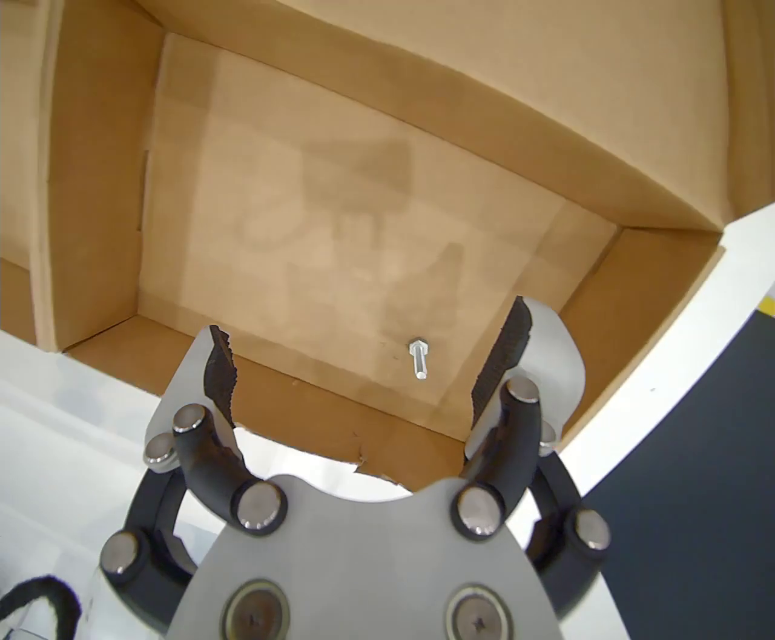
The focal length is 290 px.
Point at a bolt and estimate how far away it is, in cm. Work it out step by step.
Pixel: (418, 357)
Opposite edges: (418, 339), (418, 379)
Apparent span = 379 - 339 = 40 px
True span ≈ 2.9 cm
Depth = focal length * true span / apparent span = 290 * 2.9 / 40 = 21.0 cm
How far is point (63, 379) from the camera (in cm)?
27.9
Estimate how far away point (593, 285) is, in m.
0.177
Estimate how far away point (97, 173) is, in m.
0.165
